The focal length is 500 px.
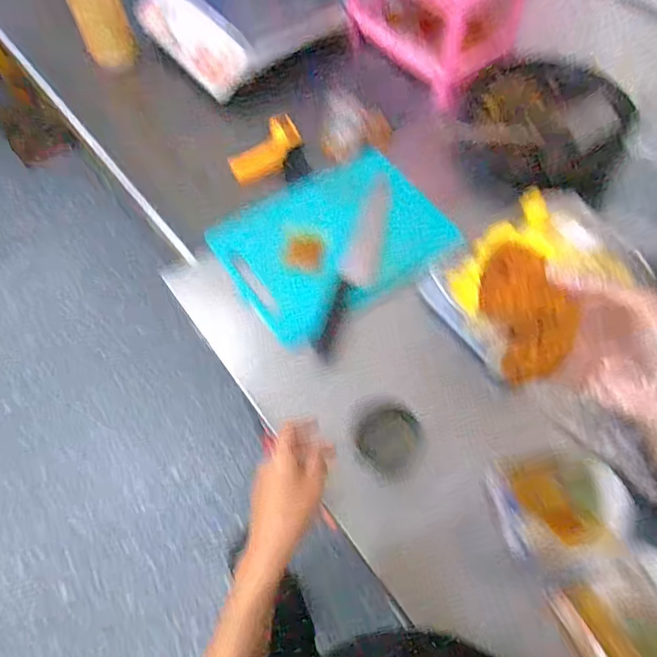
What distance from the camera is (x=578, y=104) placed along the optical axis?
838mm

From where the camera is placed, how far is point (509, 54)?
94.5 cm

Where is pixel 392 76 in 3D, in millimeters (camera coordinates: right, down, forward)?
(126, -493, 1015)

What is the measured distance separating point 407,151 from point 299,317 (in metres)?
0.543

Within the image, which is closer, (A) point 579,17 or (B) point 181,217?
(A) point 579,17

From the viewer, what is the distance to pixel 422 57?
36.73 inches

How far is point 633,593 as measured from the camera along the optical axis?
505 mm

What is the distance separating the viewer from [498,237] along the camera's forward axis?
74.0 cm

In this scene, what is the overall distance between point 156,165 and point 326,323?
0.638 metres

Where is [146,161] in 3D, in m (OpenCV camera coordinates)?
(-0.393, -0.358, 1.102)

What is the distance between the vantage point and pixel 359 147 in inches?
34.30

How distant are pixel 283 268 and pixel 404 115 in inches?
19.74

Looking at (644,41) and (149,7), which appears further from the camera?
(149,7)

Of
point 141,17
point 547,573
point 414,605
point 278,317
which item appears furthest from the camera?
point 141,17

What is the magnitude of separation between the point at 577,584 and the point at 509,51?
35.01 inches

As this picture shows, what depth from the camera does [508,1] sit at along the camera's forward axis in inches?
35.51

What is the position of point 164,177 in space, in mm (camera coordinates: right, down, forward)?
(-360, -330, 1120)

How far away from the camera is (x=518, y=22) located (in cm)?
90.9

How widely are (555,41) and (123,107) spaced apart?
0.827 m

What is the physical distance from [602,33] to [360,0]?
1.434 ft

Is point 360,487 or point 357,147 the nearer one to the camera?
point 360,487

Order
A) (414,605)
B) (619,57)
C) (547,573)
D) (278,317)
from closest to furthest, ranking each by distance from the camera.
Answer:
(547,573) < (414,605) < (278,317) < (619,57)

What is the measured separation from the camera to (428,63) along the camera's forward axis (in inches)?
36.62
